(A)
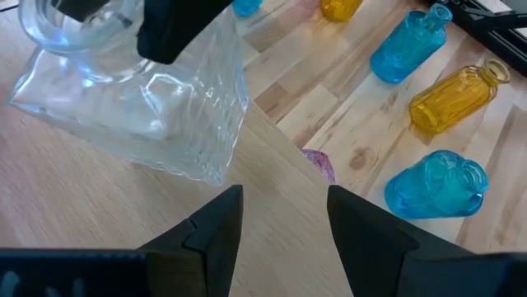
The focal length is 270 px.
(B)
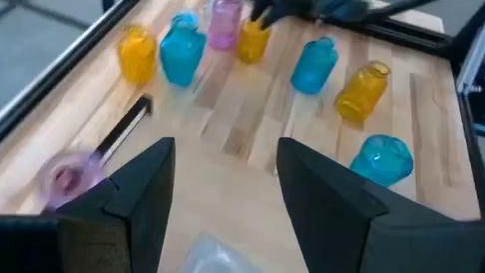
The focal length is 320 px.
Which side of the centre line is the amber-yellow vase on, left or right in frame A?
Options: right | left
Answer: right
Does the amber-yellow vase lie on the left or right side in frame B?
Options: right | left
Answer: left
